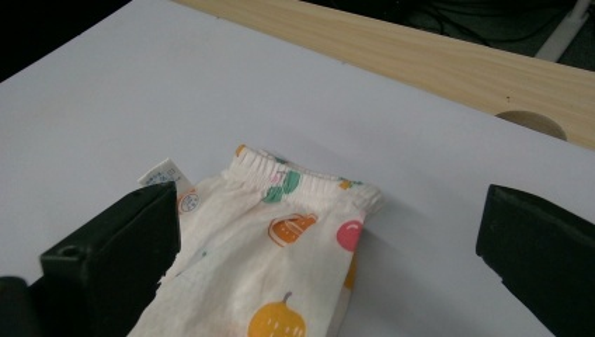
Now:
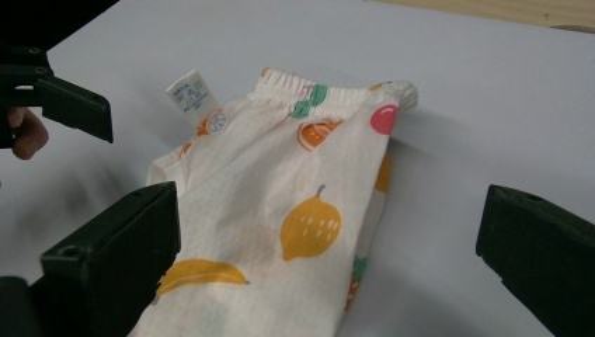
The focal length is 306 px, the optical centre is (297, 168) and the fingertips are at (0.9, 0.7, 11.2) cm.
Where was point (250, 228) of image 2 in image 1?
[218, 325]
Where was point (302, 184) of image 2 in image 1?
[270, 284]
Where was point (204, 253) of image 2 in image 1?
out of view
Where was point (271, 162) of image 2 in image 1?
[241, 256]
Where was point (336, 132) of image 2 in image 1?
[304, 237]
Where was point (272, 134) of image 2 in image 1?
[245, 219]
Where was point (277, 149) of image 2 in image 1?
[248, 241]
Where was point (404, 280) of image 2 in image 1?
out of view
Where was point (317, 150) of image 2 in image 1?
[287, 251]
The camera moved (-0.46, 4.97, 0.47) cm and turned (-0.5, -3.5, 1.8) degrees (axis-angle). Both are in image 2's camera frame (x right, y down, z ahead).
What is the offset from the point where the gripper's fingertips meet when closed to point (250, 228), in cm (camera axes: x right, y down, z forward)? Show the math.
Same point in image 1: (218, 325)
Lens distortion: small
With the camera's turn undone = (218, 325) rotated by (0.5, 3.5, -1.8) degrees = (243, 322)
Parallax in y = 322 - 228 = 94 px
Pixels from centre = 322 - 168 = 154 px
Depth = (focal length * move down - pixels from centre * move ahead) / parallax = (306 * 4.97 - 154 * 0.47) / 94 = (1520.82 - 72.38) / 94 = 1448.44 / 94 = 15.4 cm
Right of the camera = (x - centre x) * depth / focal length = (250 - 297) * 15.4 / 306 = -2.4 cm
Down from the camera = (y - centre y) * depth / focal length = (228 - 168) * 15.4 / 306 = 3.0 cm
Offset = (right, down, depth) - fingertips = (-2.4, 3.0, 15.4) - (0.9, 0.7, 11.2) = (-3.3, 2.3, 4.2) cm
Between the fingers? no
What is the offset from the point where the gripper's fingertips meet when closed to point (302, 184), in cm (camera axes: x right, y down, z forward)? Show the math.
Same point in image 1: (270, 284)
Lens distortion: small
With the camera's turn undone = (270, 284) rotated by (0.5, 3.5, -1.8) degrees = (292, 281)
Parallax in y = 281 - 184 = 97 px
Pixels from centre = 281 - 168 = 113 px
Depth = (focal length * move down - pixels from centre * move ahead) / parallax = (306 * 4.97 - 113 * 0.47) / 97 = (1520.82 - 53.11) / 97 = 1467.71 / 97 = 15.1 cm
Right of the camera = (x - centre x) * depth / focal length = (302 - 297) * 15.1 / 306 = 0.2 cm
Down from the camera = (y - centre y) * depth / focal length = (184 - 168) * 15.1 / 306 = 0.8 cm
Offset = (right, down, depth) - fingertips = (0.2, 0.8, 15.1) - (0.9, 0.7, 11.2) = (-0.7, 0.1, 3.9) cm
Between the fingers? no
